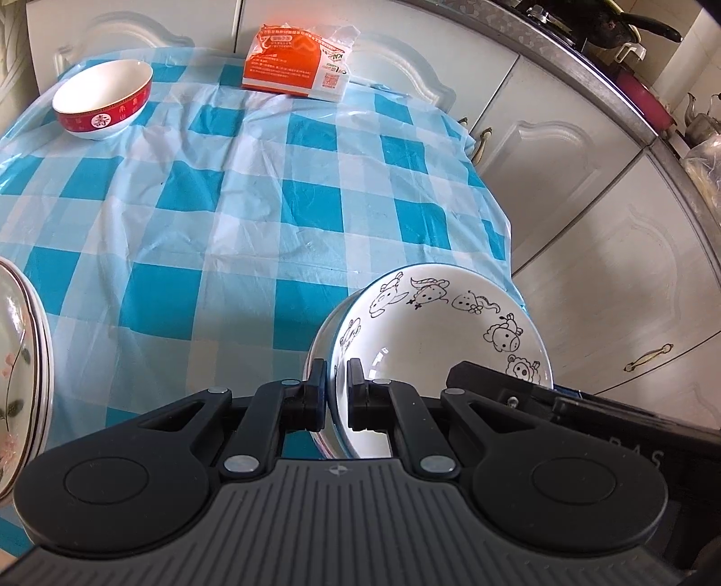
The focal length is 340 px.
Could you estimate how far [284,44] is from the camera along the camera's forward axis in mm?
323

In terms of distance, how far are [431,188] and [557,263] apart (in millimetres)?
630

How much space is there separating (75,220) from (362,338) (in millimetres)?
259

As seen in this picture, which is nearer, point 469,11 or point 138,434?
point 138,434

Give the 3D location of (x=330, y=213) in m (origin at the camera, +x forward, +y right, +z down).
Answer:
(0.296, -0.014, -0.067)

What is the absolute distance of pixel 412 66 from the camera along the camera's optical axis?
42.2cm

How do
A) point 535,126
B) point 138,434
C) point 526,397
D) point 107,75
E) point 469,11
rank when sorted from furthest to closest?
point 535,126 → point 469,11 → point 107,75 → point 526,397 → point 138,434

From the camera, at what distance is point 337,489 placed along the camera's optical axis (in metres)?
0.05

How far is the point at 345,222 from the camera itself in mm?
297

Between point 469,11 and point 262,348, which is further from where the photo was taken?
point 469,11

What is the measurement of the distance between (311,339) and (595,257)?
76.5 cm

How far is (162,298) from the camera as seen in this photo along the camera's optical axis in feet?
0.70

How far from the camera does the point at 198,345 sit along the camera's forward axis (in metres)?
0.21

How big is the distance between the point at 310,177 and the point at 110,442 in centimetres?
29.4

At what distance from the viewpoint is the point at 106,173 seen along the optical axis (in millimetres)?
246

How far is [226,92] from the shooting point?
34.9 cm

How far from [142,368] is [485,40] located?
57.3 cm

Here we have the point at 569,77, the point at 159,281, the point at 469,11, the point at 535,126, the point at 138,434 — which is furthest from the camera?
the point at 535,126

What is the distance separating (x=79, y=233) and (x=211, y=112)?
0.660 feet

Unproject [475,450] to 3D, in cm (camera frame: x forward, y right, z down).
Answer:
(6.8, 3.0, 3.8)

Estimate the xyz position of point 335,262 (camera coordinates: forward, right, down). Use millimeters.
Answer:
(271, -9, -20)

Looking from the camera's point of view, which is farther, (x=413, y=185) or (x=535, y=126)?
(x=535, y=126)

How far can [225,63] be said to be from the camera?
375 millimetres
